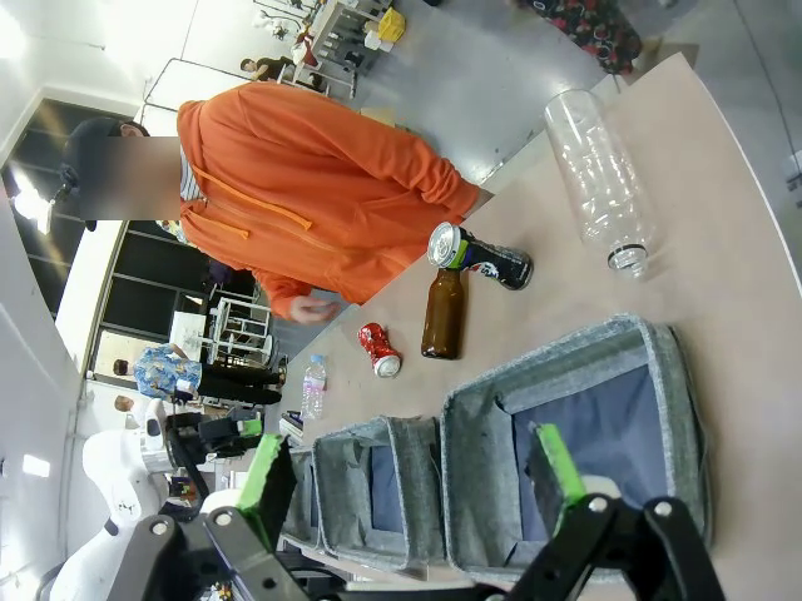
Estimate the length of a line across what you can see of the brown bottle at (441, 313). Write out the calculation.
Real span ≈ 5.5 cm
Endpoints: (426, 312), (462, 316)
Span in the image = sqrt((462 - 426)^2 + (316 - 312)^2) = 36 px
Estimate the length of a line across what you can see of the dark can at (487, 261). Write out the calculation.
Real span ≈ 14.0 cm
Endpoints: (430, 240), (530, 277)
Span in the image = sqrt((530 - 430)^2 + (277 - 240)^2) = 107 px
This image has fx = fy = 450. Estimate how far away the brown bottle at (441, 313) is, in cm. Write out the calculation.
Distance from the camera = focal length * real span / span in the image = 450 * 5.5 / 36 = 68.8 cm
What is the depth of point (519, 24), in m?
2.260
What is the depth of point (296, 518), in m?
1.047
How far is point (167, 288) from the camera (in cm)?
583.0
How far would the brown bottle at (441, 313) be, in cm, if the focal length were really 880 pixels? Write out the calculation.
Distance from the camera = focal length * real span / span in the image = 880 * 5.5 / 36 = 134.4 cm
